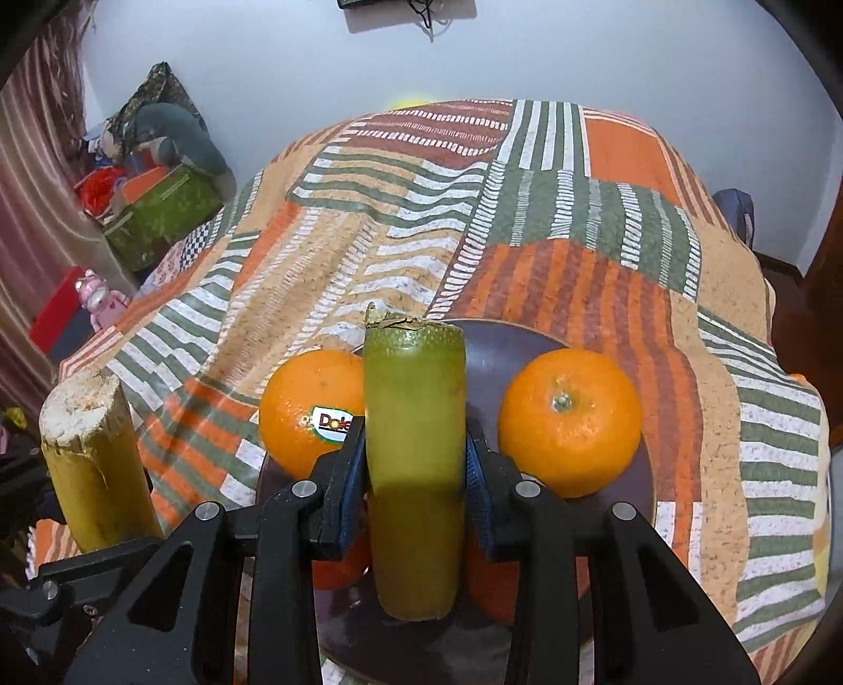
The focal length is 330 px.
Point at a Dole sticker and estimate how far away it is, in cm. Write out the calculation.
Location: (332, 425)
Endpoints: (324, 440), (334, 408)
Size in the image = sqrt((334 - 324)^2 + (440 - 408)^2) = 34 px
Physical size ≈ 1.3 cm
Depth = focal length * physical size / size in the image = 330 * 1.3 / 34 = 12.6 cm
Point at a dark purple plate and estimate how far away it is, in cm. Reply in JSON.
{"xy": [625, 493], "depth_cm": 11.0}
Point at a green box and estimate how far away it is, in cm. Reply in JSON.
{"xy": [157, 215], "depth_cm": 92.8}
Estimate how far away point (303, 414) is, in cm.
12.4
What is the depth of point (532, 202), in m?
0.254
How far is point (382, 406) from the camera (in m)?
0.094
